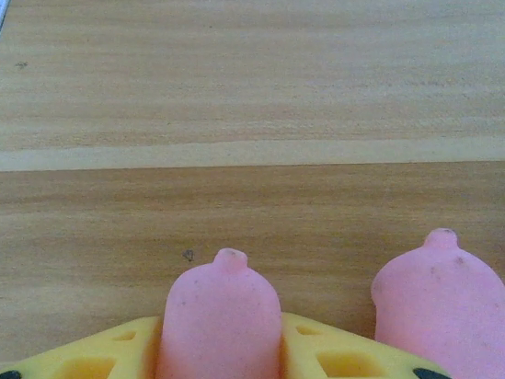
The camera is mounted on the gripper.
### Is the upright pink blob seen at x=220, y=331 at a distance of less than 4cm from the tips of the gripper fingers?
yes

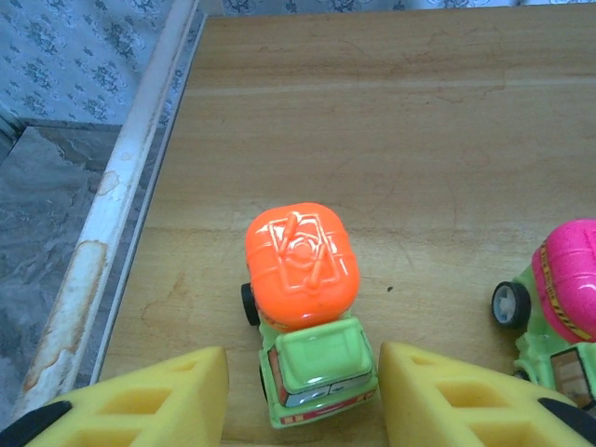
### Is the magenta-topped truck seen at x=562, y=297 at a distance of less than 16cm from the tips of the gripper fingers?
yes

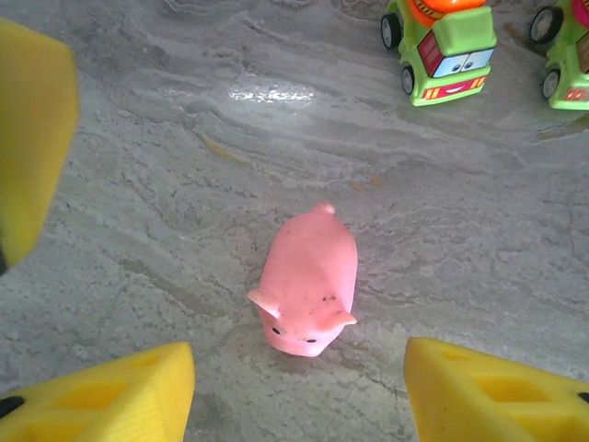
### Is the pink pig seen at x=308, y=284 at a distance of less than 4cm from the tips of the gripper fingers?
yes

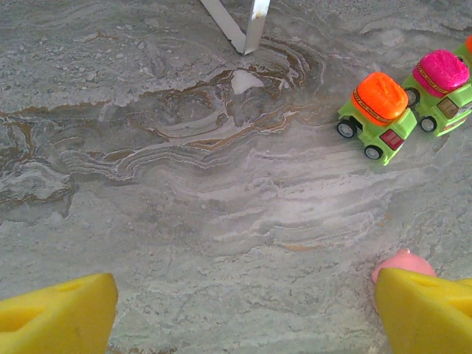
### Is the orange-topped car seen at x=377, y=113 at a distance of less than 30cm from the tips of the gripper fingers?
yes

